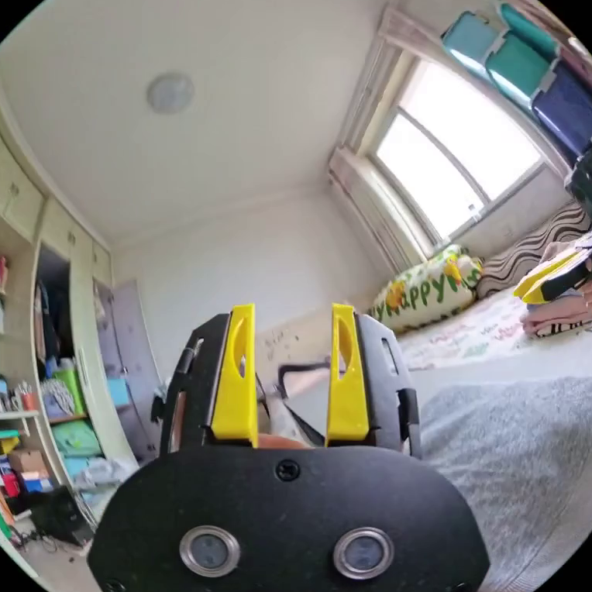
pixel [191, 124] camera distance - 2.025 m.
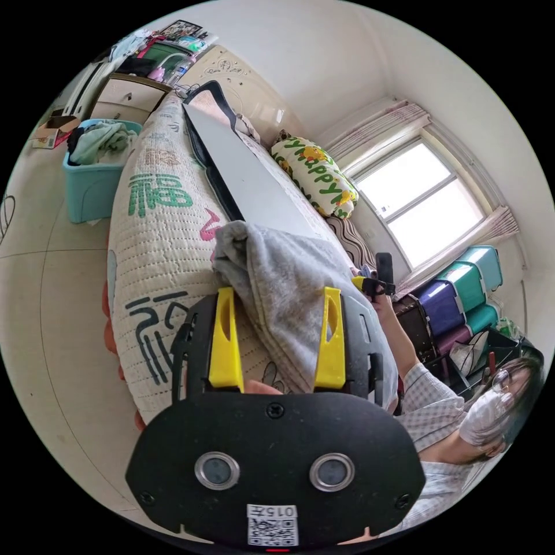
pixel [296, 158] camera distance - 1.589 m.
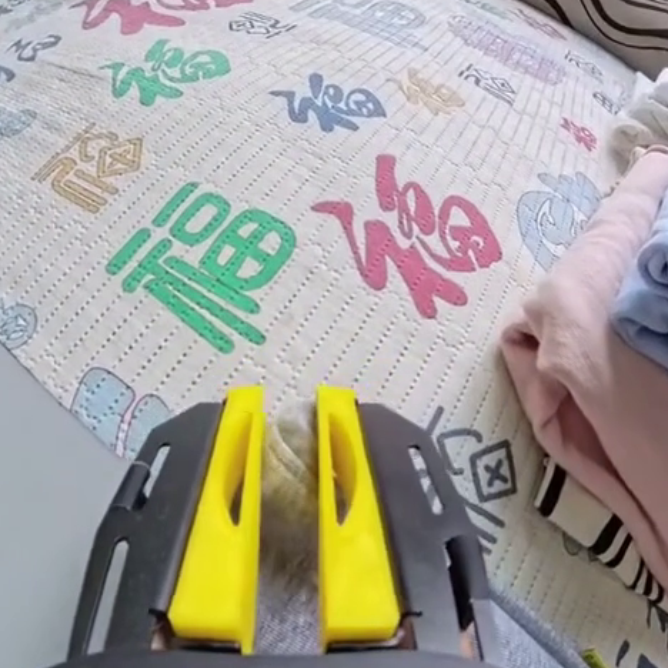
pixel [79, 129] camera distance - 0.289 m.
